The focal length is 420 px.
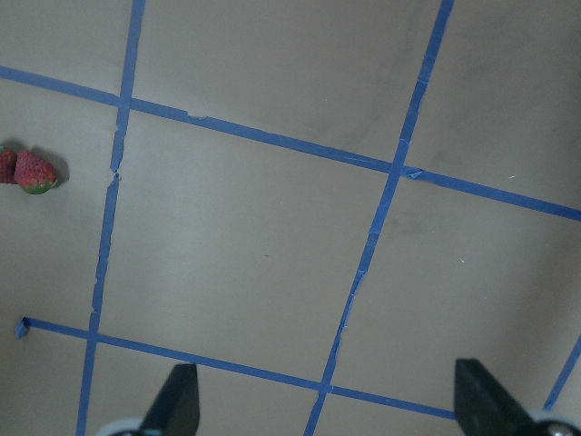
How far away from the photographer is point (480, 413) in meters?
0.125

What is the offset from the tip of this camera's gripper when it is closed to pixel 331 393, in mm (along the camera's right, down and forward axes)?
(30, 124, 280)

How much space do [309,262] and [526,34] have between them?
0.265 meters

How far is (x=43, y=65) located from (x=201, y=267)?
0.219 m

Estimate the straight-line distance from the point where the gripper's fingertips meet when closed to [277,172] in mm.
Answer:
238

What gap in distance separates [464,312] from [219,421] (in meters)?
0.280

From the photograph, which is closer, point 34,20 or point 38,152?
point 34,20

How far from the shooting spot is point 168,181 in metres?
0.379

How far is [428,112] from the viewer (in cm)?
35.9

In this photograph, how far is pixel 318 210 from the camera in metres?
0.384

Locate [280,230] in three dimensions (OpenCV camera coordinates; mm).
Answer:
(-10, 10, 390)

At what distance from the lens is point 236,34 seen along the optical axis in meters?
0.344

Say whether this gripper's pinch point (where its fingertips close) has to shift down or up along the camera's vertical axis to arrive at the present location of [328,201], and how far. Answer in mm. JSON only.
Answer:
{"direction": "up", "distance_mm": 74}

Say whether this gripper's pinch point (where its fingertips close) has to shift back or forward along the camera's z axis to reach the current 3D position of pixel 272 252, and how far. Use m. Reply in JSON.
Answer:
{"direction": "forward", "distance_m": 0.236}

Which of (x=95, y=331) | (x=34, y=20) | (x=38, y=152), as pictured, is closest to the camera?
(x=34, y=20)

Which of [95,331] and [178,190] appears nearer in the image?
[178,190]

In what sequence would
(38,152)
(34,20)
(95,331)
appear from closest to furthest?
1. (34,20)
2. (38,152)
3. (95,331)

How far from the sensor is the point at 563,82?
0.350m

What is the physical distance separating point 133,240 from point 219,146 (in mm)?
121

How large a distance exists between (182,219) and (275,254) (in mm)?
92

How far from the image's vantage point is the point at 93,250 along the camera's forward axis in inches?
15.68

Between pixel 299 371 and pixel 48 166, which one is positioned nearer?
pixel 48 166

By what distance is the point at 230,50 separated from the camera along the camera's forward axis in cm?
34.7

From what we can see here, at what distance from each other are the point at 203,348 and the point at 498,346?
29.6cm

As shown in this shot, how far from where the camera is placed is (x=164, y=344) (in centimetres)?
42.6

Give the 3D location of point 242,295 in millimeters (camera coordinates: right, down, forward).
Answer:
(-47, 74, 409)

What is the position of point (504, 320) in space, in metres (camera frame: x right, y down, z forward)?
(0.209, 0.099, 0.413)
